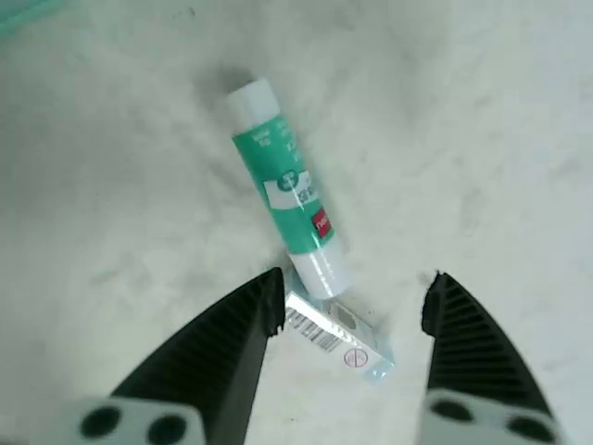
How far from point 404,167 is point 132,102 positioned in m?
0.107

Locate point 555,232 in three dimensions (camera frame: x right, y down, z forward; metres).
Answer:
(0.106, 0.004, 0.178)

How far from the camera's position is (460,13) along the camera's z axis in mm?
147

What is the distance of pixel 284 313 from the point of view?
132 millimetres

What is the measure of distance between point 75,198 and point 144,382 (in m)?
0.112

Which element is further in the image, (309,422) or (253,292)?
(309,422)

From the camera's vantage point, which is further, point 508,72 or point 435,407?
point 508,72

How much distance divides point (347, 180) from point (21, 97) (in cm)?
12.6

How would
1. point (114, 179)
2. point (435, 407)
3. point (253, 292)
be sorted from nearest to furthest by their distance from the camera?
point (435, 407)
point (253, 292)
point (114, 179)

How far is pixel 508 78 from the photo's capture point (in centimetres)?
15.5

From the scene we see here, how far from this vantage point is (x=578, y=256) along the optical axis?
0.599ft

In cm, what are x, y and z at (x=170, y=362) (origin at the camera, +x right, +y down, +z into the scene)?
(-2.9, 3.0, 9.0)

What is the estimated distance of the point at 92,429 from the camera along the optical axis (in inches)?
2.75

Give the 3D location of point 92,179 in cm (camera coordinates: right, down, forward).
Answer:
(-8.4, -1.7, 16.6)

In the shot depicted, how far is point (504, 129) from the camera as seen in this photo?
0.162m

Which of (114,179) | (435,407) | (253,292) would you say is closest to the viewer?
(435,407)

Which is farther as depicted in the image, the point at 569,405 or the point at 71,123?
the point at 569,405

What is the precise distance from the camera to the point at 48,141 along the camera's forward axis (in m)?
0.160

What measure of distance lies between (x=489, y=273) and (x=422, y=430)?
0.424 ft

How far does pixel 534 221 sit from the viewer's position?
176mm

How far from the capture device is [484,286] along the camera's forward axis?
188mm

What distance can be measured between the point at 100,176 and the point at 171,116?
39mm

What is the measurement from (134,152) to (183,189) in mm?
23
